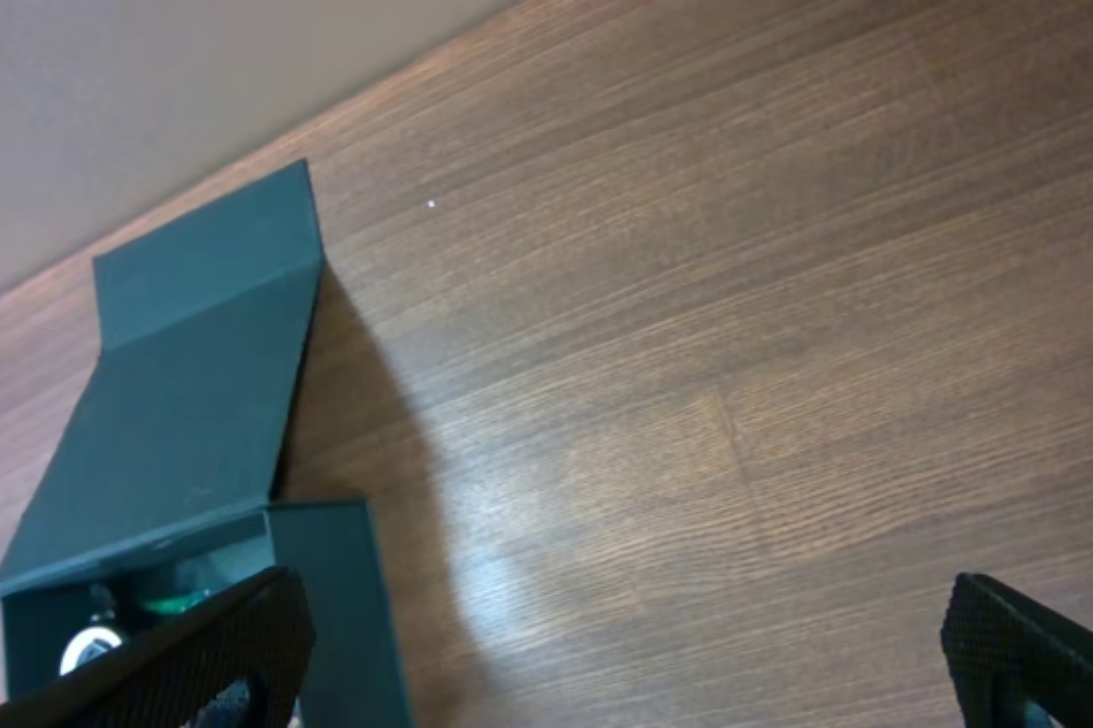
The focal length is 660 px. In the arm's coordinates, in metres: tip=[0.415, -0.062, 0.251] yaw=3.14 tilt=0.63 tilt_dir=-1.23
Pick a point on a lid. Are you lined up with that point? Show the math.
Lid: at (160, 466)
Where the gripper would land, going straight down: (749, 506)
Error right in the picture ≈ -0.334 m
Error up in the picture ≈ 0.018 m
Picture right, in the arm's axes = (cos(yaw), sin(yaw)) = (cos(3.14), sin(3.14)) = (-1.000, 0.002)
Picture up, in the arm's axes = (-sin(yaw), cos(yaw)) = (-0.002, -1.000)
Move = error right × picture right + error up × picture up = -0.334 × (-1.000, 0.002) + 0.018 × (-0.002, -1.000) = (0.334, -0.019) m
Target = tip + move = (0.415, -0.062) + (0.334, -0.019) = (0.749, -0.081) m
Length of the move = √(0.334² + (-0.019)²) = 0.335 m
Lined up (within 0.02 m)? 0.335 ≥ 0.02, so no
